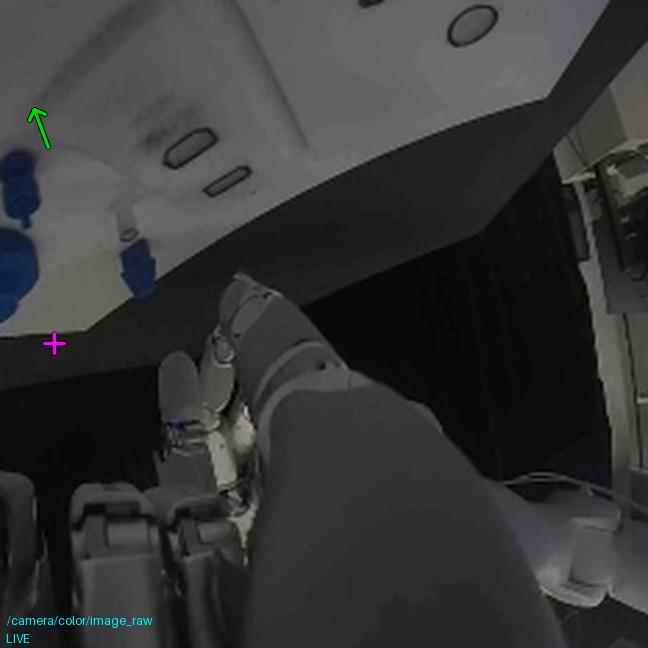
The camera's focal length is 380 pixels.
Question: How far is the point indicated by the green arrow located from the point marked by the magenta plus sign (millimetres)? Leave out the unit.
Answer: 252

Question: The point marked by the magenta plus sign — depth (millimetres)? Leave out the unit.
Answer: 282

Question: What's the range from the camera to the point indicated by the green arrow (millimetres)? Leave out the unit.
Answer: 93

